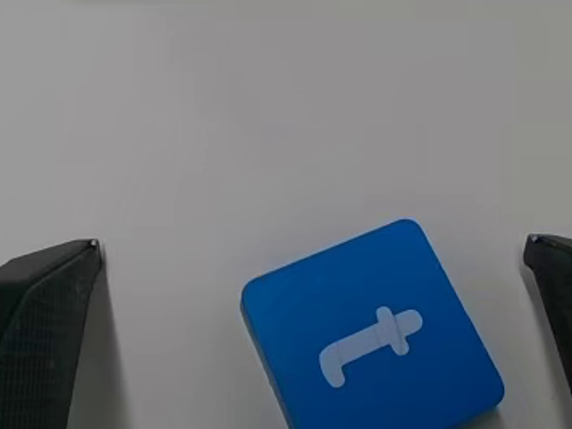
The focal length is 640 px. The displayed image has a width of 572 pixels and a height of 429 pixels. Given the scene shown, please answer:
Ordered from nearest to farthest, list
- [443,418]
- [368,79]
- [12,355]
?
1. [12,355]
2. [443,418]
3. [368,79]

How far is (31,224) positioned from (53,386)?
41mm

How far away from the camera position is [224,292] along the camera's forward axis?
10.9 centimetres

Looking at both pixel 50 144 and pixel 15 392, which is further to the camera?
pixel 50 144

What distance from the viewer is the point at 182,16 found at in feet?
0.427

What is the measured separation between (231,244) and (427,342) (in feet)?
0.121

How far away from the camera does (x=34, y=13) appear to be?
0.127 metres

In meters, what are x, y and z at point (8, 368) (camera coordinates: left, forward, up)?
(0.029, 0.065, -0.016)

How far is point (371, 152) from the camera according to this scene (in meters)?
0.122

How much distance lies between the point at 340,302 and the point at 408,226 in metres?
0.017

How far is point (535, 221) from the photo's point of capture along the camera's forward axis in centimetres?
11.8

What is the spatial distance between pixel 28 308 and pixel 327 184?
0.062 m

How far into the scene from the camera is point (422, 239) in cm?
10.4

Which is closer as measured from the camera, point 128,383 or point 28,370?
point 28,370

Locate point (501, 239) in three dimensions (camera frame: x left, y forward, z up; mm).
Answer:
(-39, 116, -4)

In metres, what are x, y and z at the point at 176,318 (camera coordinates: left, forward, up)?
(0.019, 0.107, -0.018)

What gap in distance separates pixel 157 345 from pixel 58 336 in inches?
1.04

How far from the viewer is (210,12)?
131mm

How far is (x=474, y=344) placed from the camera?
0.098 m

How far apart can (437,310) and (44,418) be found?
5.8cm

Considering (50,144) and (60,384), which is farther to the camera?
(50,144)

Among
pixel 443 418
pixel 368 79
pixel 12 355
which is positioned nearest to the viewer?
pixel 12 355

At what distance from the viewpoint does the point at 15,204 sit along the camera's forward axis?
0.112 metres
